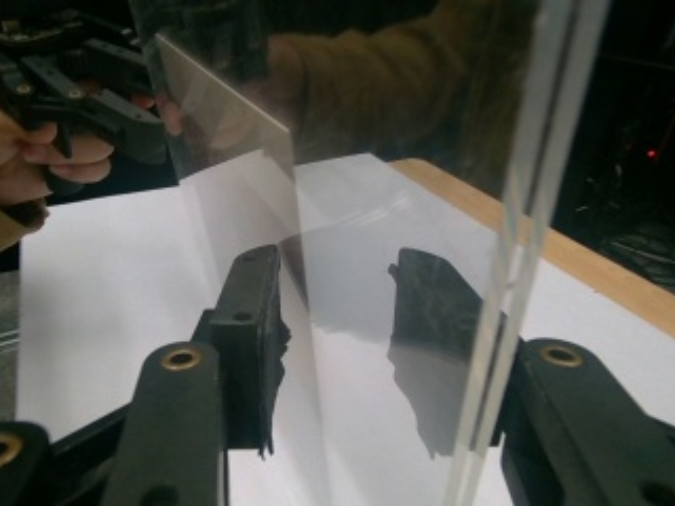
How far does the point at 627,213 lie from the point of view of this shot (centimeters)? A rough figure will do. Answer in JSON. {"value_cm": 192}
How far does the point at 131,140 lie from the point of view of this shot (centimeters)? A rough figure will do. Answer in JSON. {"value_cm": 22}
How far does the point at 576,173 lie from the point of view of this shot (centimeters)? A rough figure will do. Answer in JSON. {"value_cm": 157}
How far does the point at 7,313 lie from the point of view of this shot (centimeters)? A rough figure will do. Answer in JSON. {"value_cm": 134}
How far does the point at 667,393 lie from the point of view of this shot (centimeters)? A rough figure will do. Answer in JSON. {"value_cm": 36}
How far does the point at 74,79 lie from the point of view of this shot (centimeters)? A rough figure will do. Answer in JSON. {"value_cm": 26}
